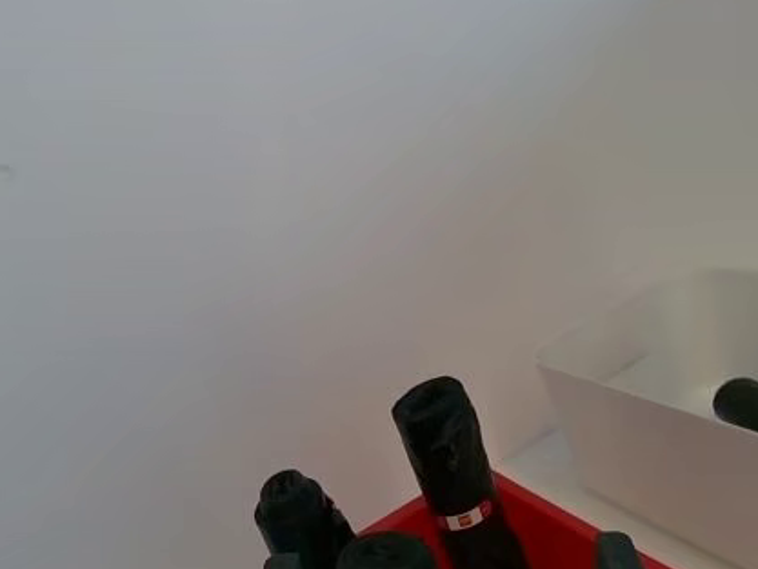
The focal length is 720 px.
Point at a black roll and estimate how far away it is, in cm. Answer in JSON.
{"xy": [435, 415], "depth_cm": 39.3}
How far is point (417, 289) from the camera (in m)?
0.566
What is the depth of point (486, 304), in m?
0.599
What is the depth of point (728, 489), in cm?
40.2
